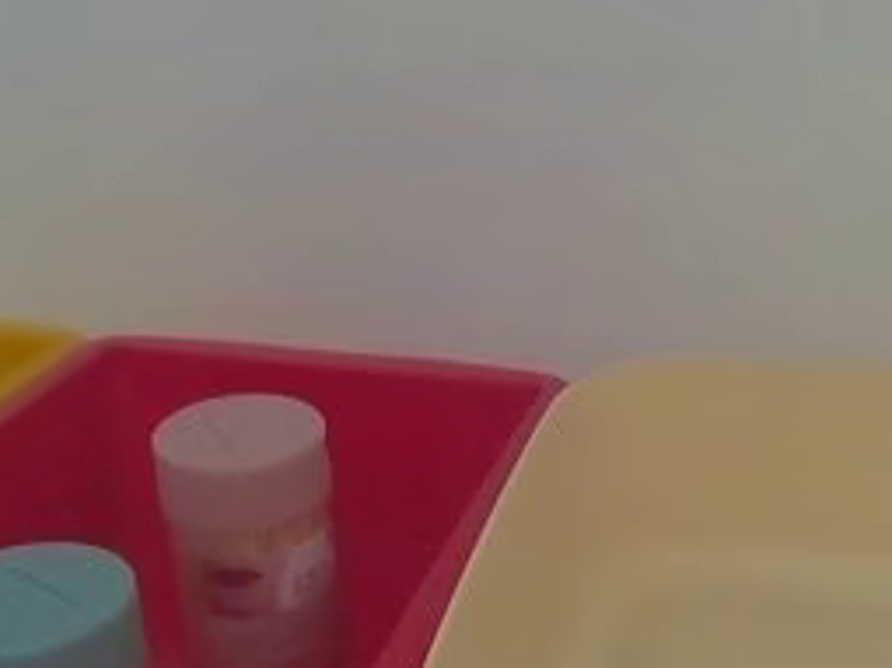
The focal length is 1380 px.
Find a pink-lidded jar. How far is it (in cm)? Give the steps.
Pixel: (243, 466)
Opposite edges: (176, 557), (329, 535)
Size in the image = sqrt((329 - 176)**2 + (557 - 535)**2) = 155 px
Actual size ~ 4.4 cm
Distance = focal length * actual size / size in the image = 1380 * 4.4 / 155 = 39.2 cm
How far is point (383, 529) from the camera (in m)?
0.49
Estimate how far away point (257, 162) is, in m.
0.53
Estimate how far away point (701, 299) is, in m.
0.51
